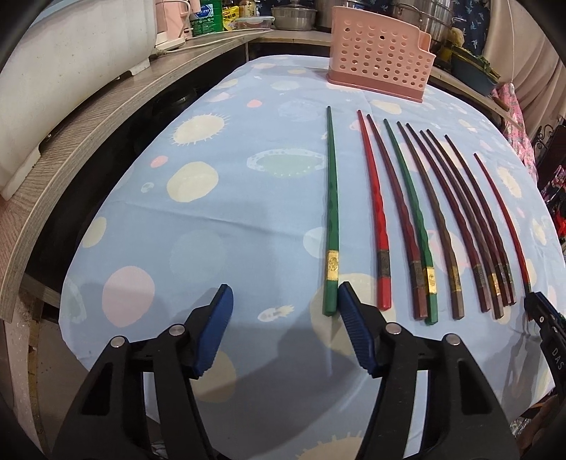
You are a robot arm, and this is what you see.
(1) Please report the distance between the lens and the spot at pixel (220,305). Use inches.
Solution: 3.9 inches
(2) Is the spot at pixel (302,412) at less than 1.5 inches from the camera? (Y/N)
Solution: N
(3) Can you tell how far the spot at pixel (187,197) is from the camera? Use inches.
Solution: 6.5 inches
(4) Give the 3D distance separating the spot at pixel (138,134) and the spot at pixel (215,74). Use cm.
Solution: 26.4 centimeters
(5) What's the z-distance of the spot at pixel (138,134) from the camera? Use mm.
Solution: 453 millimeters
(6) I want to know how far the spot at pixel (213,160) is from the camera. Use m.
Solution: 0.188 meters
